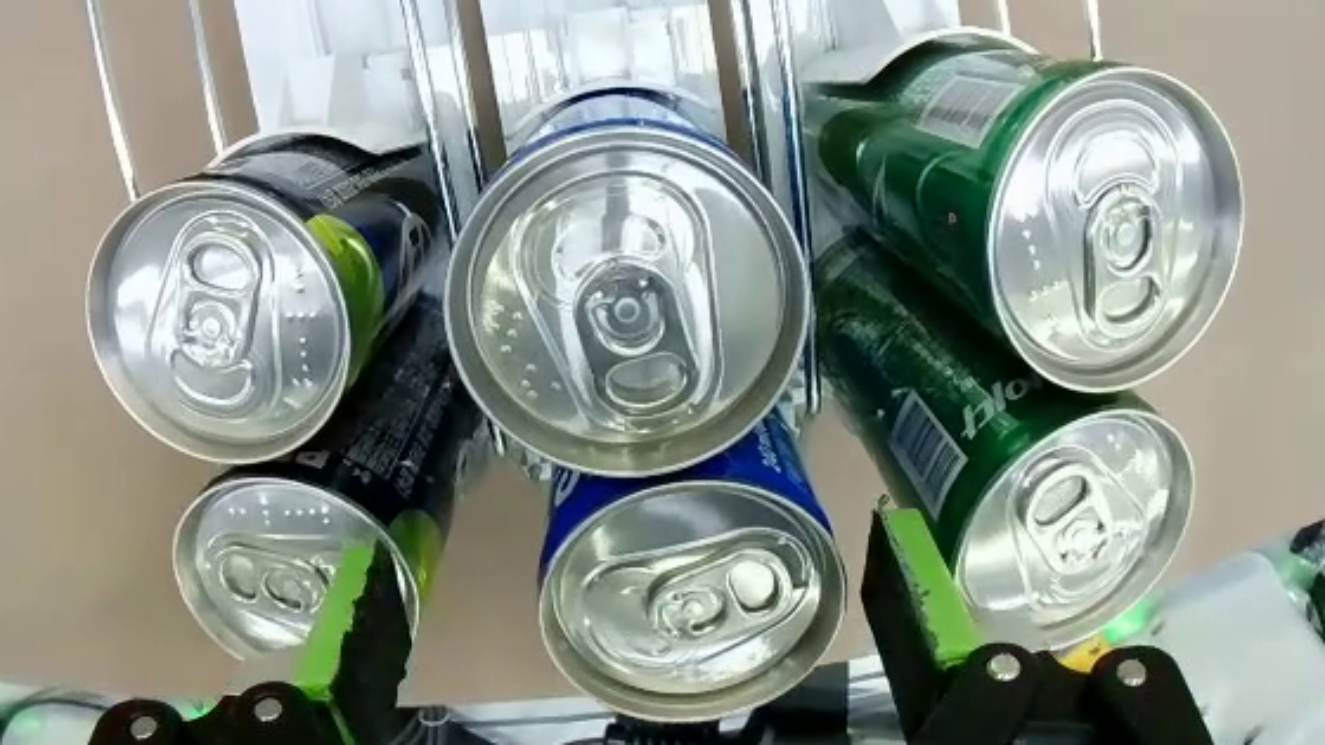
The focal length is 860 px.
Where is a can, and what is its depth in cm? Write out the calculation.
Location: (692, 597)
Opposite edges: (541, 620), (834, 542)
Apparent span = sqrt((834 - 541)^2 + (620 - 542)^2) = 303 px
Actual span: about 4.9 cm
Depth = focal length * actual span / apparent span = 860 * 4.9 / 303 = 13.9 cm
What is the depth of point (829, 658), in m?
0.30
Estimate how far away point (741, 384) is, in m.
0.12
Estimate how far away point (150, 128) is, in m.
0.25
